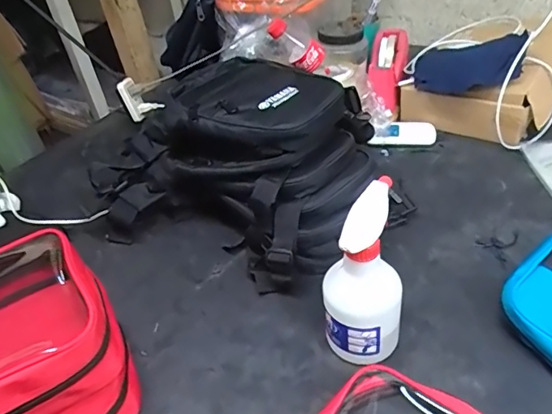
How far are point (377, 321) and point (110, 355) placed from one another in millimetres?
250

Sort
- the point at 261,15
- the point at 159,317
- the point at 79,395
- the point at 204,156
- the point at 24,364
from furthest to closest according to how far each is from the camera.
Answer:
the point at 261,15 → the point at 204,156 → the point at 159,317 → the point at 79,395 → the point at 24,364

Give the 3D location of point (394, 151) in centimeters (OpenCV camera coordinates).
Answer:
(20.5, -9.6, 79.7)

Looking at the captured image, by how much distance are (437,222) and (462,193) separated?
8.1cm

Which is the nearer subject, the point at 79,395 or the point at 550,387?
the point at 79,395

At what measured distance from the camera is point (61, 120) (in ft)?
5.044

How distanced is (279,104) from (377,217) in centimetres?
23.6

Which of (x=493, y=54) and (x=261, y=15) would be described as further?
(x=261, y=15)

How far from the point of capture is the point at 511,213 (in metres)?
0.643

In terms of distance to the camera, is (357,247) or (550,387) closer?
(357,247)

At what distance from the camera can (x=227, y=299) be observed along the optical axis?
0.591 meters

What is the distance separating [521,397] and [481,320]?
0.291 ft

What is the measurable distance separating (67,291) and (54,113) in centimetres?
125.6

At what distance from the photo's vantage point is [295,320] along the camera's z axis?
54.9 cm

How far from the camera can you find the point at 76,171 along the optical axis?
0.823 m

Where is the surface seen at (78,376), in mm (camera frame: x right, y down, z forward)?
(-167, 143, 390)

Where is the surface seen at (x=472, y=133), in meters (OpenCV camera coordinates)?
(0.338, -0.126, 0.796)

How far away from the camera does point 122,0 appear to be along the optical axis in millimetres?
1099

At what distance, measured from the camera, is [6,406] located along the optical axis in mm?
367

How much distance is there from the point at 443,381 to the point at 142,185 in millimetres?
466

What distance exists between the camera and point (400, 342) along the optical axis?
0.508m

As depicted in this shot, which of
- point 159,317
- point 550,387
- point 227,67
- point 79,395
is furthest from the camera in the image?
point 227,67

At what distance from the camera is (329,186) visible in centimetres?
57.6
